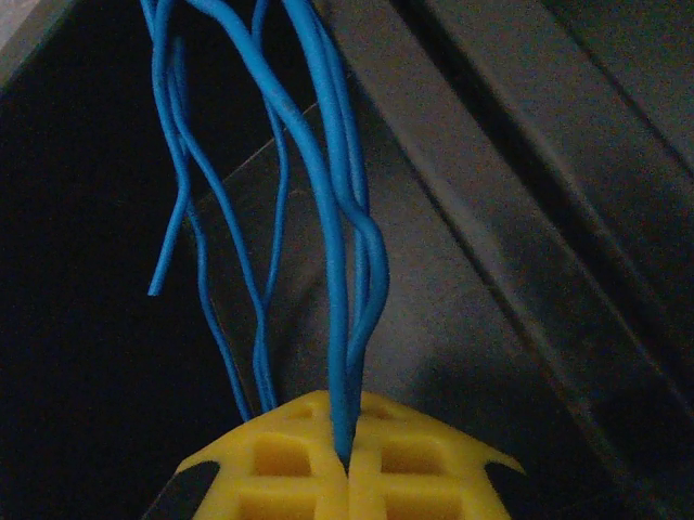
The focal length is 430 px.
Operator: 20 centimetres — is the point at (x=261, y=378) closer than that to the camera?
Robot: Yes.
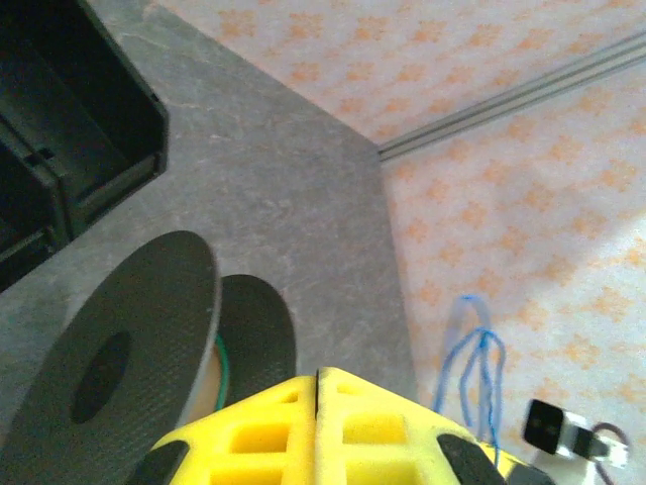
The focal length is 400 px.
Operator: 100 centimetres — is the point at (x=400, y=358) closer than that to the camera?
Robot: Yes.
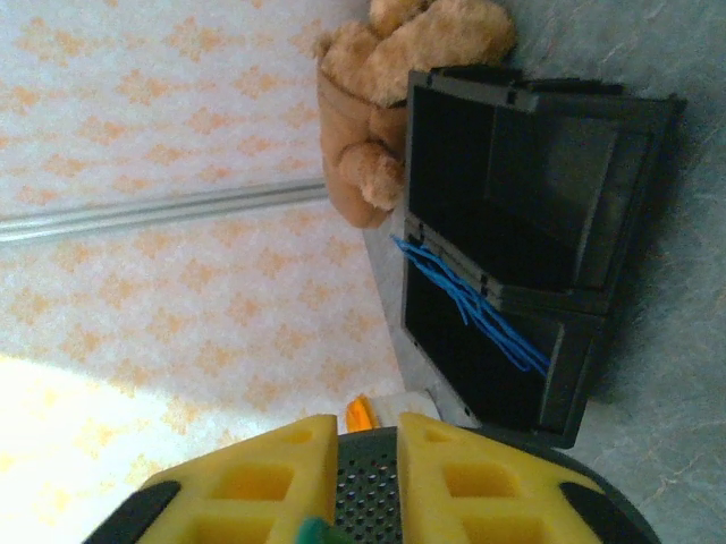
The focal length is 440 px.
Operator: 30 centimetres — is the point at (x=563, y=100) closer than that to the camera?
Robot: Yes.
